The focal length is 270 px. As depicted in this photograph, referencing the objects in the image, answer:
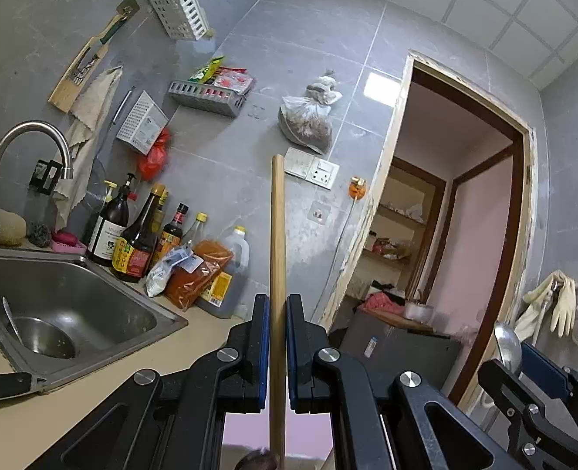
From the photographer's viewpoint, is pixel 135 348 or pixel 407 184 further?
pixel 407 184

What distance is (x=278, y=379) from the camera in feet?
0.336

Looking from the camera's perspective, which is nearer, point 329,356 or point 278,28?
point 329,356

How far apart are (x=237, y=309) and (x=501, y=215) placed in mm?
1482

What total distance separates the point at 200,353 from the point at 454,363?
1.332 metres

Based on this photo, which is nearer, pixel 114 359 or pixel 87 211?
pixel 114 359

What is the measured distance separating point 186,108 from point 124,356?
862 millimetres

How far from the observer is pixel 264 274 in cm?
78.5

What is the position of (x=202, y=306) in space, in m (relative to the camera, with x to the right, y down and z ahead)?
(-0.231, 0.193, 0.677)

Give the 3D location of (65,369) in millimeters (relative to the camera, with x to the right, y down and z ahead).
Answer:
(-242, 150, 188)

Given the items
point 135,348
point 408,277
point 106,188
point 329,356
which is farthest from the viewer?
point 408,277

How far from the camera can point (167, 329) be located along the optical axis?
452 mm

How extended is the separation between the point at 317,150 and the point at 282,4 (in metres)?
0.840

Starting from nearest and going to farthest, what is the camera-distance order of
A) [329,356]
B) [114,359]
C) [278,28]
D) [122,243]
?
1. [329,356]
2. [114,359]
3. [122,243]
4. [278,28]

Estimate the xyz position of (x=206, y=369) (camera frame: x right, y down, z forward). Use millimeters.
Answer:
(-24, 41, 71)

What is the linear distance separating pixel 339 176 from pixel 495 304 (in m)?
0.846

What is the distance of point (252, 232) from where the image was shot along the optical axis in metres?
0.798

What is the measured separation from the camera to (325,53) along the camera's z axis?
87.2 cm

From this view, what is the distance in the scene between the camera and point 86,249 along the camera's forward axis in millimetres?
578

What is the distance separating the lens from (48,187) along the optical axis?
42.2cm

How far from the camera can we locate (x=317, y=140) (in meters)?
0.775

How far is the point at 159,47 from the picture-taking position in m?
0.599

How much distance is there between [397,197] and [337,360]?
2.328 metres
